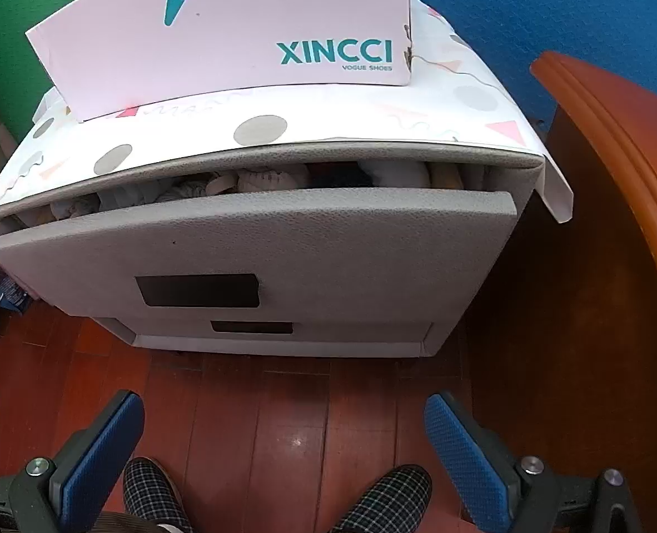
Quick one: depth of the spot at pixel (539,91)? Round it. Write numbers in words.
forty-nine centimetres
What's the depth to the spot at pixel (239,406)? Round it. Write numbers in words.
fifty-four centimetres
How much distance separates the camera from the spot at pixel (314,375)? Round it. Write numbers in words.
fifty-seven centimetres
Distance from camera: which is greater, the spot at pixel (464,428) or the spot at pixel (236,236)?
the spot at pixel (236,236)
